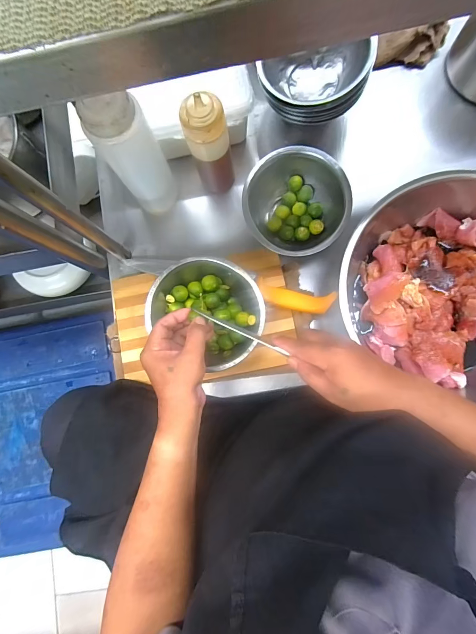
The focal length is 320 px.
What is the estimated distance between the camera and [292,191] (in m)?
0.548

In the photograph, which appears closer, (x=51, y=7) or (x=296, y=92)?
(x=51, y=7)

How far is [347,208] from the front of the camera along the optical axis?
1.610 ft

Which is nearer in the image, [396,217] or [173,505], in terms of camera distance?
[173,505]

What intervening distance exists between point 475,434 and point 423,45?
0.644 metres

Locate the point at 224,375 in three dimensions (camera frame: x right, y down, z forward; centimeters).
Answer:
(-2.3, 9.9, 53.7)

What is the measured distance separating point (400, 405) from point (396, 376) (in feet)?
0.093

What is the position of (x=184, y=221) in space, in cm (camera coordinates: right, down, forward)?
(-10.0, -18.0, 59.3)

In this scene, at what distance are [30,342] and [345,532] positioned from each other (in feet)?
3.058

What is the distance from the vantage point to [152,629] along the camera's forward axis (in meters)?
0.300

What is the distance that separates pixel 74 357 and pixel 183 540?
66.1 centimetres

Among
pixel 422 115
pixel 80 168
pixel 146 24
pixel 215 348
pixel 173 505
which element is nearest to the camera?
pixel 146 24

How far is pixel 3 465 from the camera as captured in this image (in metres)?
0.842

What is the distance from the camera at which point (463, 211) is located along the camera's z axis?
1.641 feet

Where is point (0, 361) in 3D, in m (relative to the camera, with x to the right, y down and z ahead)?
(-0.661, 0.125, 0.879)

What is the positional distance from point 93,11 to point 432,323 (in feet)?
1.642

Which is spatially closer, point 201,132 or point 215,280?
point 201,132

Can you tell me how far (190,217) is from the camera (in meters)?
0.597

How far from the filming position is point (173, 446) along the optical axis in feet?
1.149

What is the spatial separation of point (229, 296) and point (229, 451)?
0.238 metres

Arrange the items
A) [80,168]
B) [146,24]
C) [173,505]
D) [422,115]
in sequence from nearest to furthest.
[146,24], [173,505], [422,115], [80,168]

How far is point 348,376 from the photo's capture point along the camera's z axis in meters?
0.315

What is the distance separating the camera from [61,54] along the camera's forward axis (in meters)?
0.174
